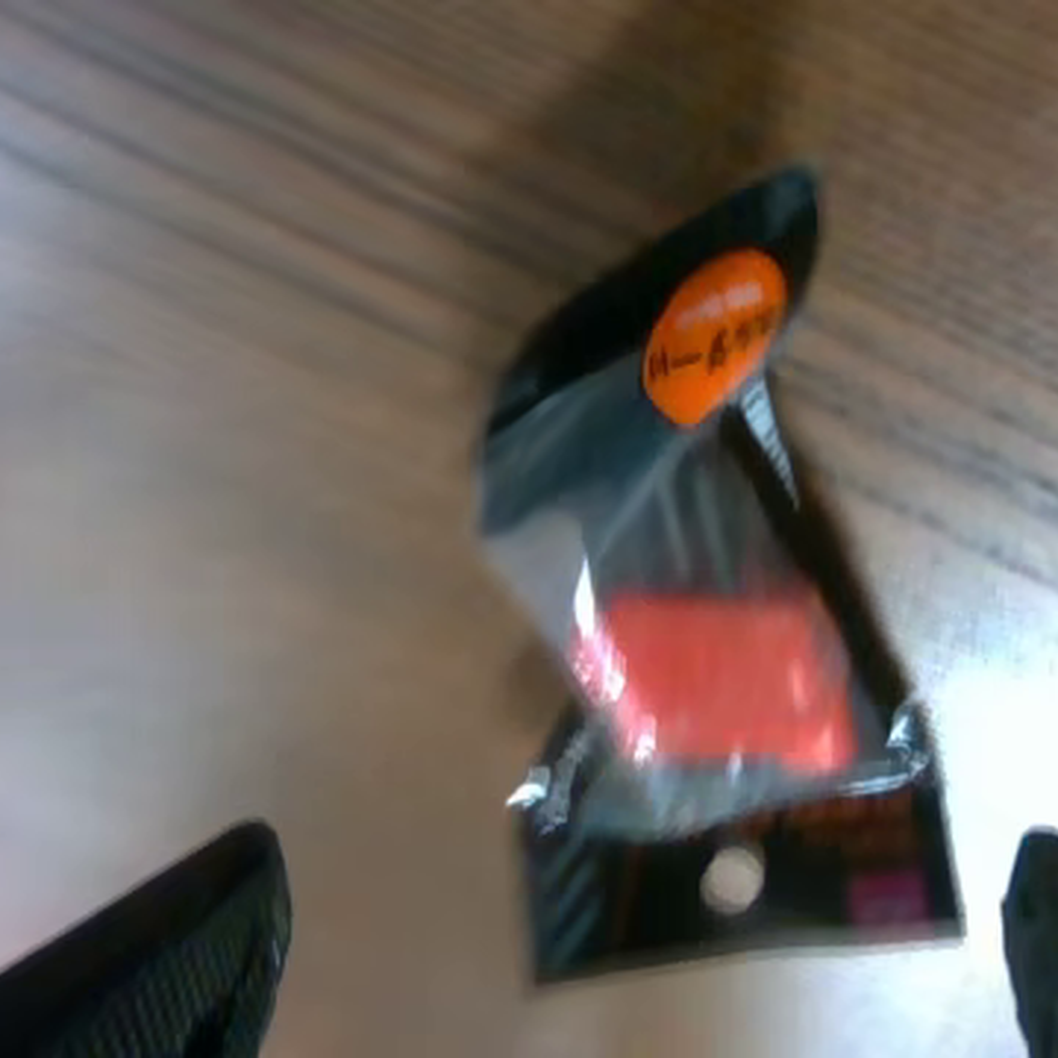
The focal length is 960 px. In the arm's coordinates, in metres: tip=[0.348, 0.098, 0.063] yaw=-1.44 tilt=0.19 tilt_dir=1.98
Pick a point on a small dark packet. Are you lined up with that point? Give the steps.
Small dark packet: pixel (721, 601)
Going straight down, the gripper lands at: (711, 599)
Offset right in the image ≈ 0.002 m
Offset up in the image ≈ -0.001 m
Image right, in the arm's axes = (cos(yaw), sin(yaw)) = (cos(-1.44), sin(-1.44)) = (0.130, -0.991)
Image up, in the arm's axes = (-sin(yaw), cos(yaw)) = (0.991, 0.130)
Move = offset right * image right + offset up * image up = 0.002 * (0.130, -0.991) + (-0.001) * (0.991, 0.130) = (-0.001, -0.002) m
Target = tip + move = (0.348, 0.098) + (-0.001, -0.002) = (0.347, 0.096) m
Length of the move = sqrt((-0.001)^2 + (-0.002)^2) = 0.002 m
Lined up (within 0.02 m)? 0.002 < 0.02, so yes
